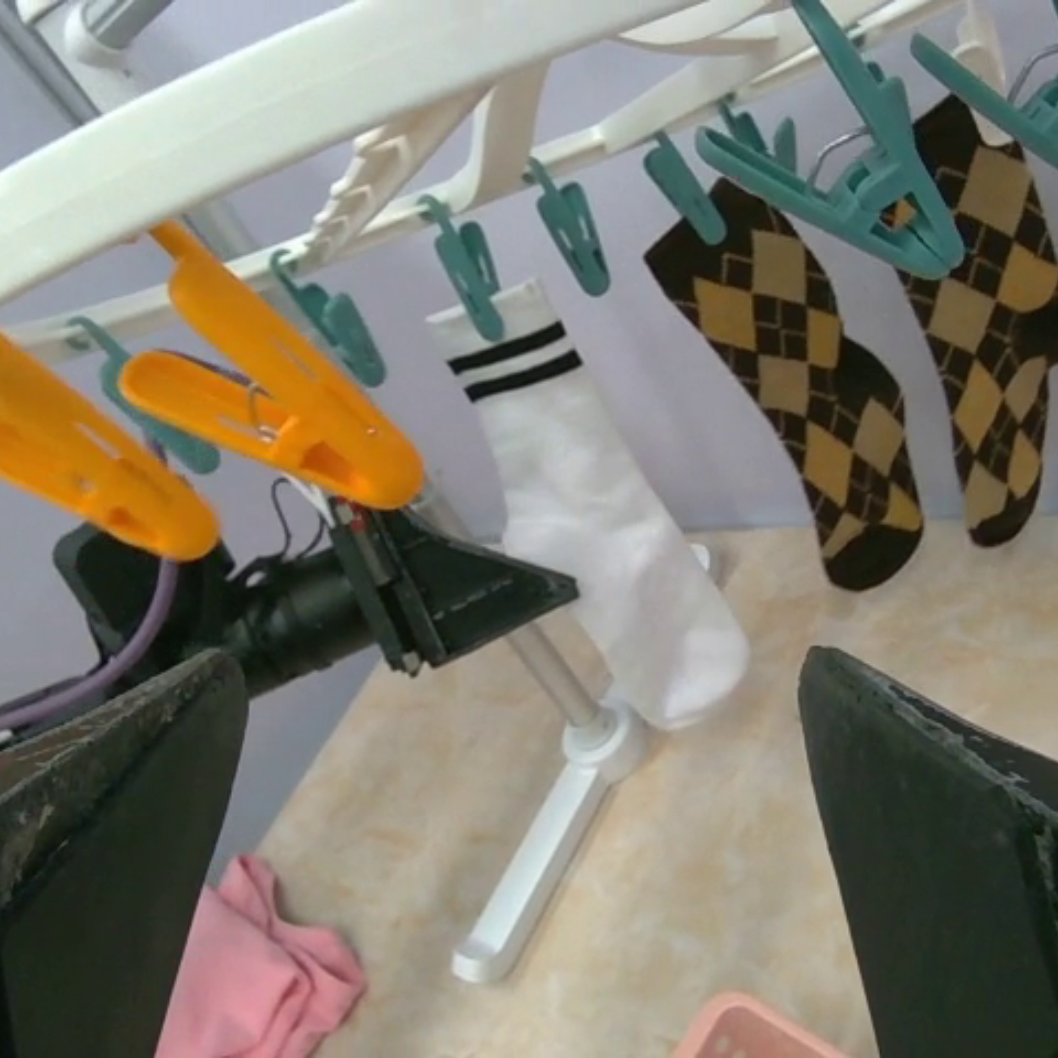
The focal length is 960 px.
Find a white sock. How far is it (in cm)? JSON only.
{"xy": [596, 530], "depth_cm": 52.2}
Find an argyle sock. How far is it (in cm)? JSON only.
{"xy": [750, 287], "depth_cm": 51.9}
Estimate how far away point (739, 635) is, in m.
0.56
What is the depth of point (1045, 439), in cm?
62.0
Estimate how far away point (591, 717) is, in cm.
66.7
